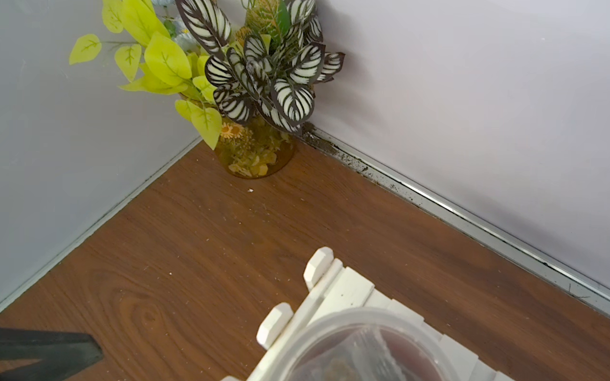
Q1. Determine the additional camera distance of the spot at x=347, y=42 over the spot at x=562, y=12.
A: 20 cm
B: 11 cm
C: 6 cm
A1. A

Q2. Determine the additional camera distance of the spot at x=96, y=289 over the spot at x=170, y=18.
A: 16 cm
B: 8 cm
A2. B

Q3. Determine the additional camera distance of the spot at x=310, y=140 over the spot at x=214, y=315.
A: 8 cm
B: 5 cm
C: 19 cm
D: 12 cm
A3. C

